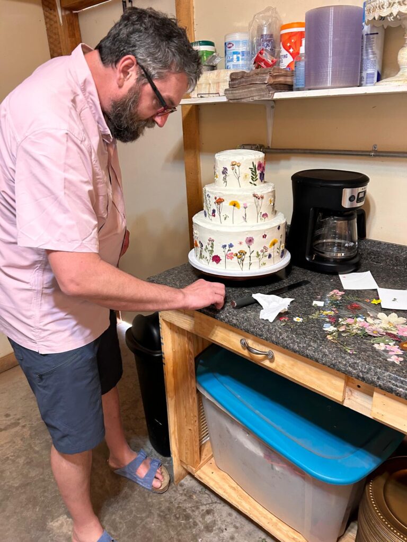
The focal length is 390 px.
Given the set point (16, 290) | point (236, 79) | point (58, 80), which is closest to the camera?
point (58, 80)

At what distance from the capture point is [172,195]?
6.58ft

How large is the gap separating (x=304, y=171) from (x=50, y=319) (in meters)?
0.91

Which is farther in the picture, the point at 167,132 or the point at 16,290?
the point at 167,132

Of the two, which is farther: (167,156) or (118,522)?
(167,156)

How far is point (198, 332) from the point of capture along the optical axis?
1188 mm

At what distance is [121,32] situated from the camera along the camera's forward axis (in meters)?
0.88

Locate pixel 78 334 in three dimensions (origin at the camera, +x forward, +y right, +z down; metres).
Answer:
(1.08, -0.34, 0.17)

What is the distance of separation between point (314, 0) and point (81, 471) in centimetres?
164

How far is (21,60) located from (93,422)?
1.89m

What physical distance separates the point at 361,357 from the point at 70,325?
732mm

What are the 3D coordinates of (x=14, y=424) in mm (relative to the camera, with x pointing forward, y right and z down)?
(1876, -903, 734)

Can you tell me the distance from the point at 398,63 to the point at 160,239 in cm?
140

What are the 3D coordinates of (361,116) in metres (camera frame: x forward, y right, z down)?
(1.25, 0.50, -0.49)

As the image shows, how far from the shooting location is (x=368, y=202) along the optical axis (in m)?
1.32

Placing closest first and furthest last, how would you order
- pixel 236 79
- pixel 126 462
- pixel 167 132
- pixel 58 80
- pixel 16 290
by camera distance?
pixel 58 80
pixel 16 290
pixel 236 79
pixel 126 462
pixel 167 132

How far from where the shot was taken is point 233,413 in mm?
1177

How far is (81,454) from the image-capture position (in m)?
1.21

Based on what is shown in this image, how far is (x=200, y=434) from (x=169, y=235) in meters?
1.03

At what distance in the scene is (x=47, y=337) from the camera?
41.2 inches

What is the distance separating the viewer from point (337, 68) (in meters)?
1.09

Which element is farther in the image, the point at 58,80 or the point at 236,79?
the point at 236,79

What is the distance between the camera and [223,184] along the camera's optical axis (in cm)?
112
